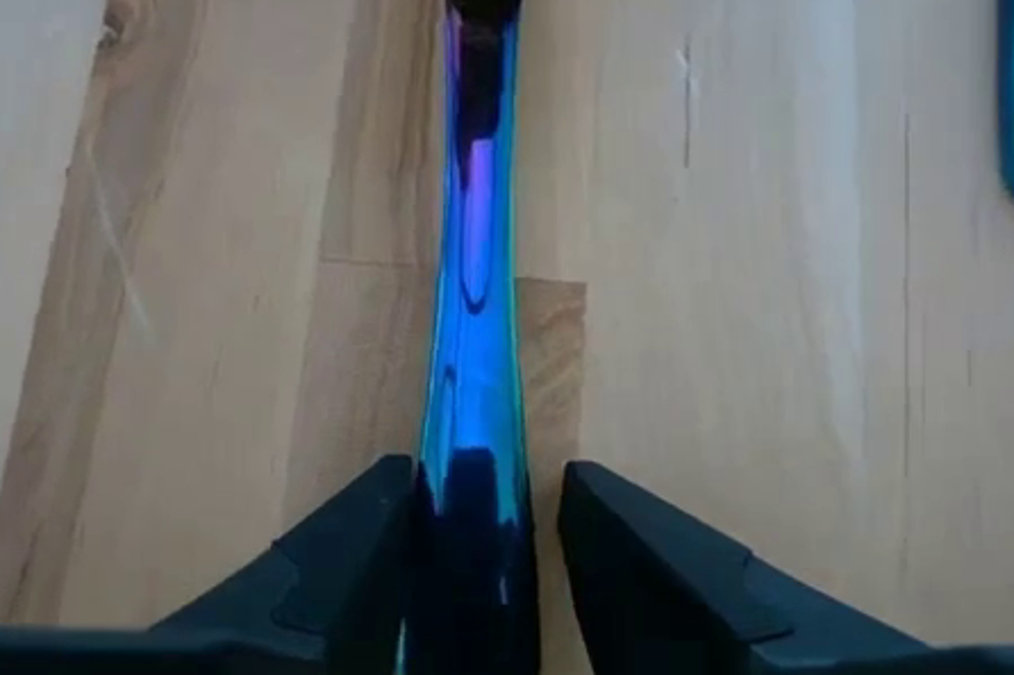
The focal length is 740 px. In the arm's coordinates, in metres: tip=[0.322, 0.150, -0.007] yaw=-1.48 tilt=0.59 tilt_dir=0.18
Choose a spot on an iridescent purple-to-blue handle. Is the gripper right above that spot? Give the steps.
Iridescent purple-to-blue handle: at (469, 639)
Spot straight below the gripper: (490, 495)
Gap right in the image ≈ -0.004 m
Gap up in the image ≈ -0.020 m
Image right, in the arm's axes = (cos(yaw), sin(yaw)) = (cos(-1.48), sin(-1.48)) = (0.091, -0.996)
Image up, in the arm's axes = (-sin(yaw), cos(yaw)) = (0.996, 0.091)
Move = gap right * image right + gap up * image up = -0.004 * (0.091, -0.996) + (-0.020) * (0.996, 0.091) = (-0.020, 0.002) m
New position = tip + move = (0.322, 0.150) + (-0.020, 0.002) = (0.302, 0.152) m
Length of the move = sqrt((-0.020)^2 + 0.002^2) = 0.02010 m
Lined up (within 0.02 m)? 0.02010 >= 0.02, so no
